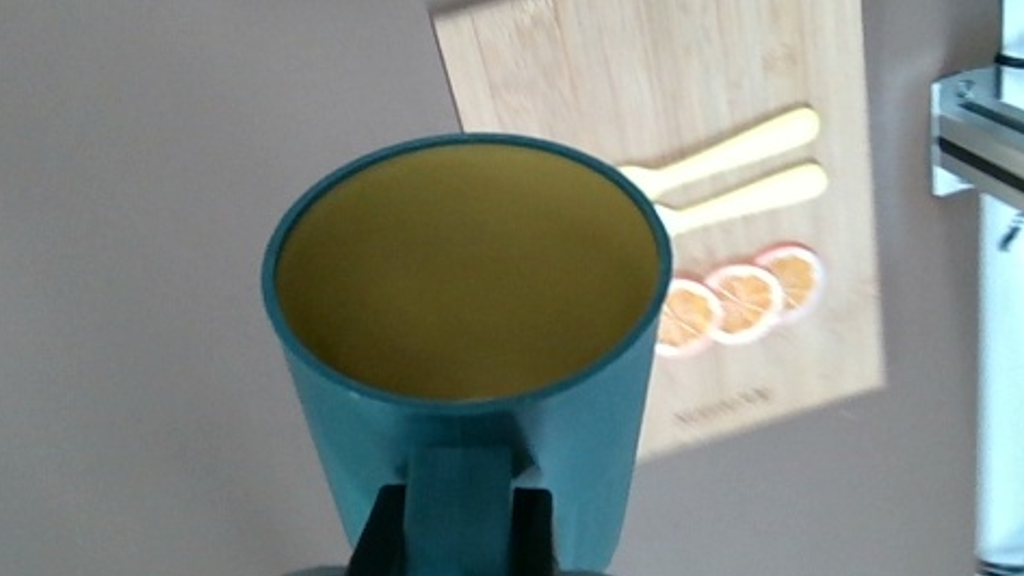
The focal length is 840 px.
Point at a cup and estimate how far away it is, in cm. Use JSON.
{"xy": [468, 284], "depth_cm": 22.0}
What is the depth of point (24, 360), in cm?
51.1
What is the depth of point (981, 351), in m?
0.62
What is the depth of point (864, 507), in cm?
67.2
